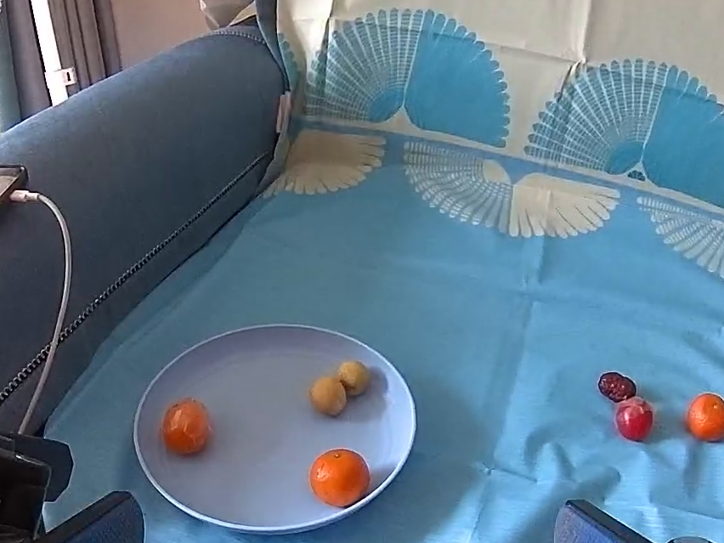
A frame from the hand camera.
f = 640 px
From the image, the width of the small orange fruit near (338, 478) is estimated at 3.9 centimetres.
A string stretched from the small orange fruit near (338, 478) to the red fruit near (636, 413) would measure 23.3 centimetres.
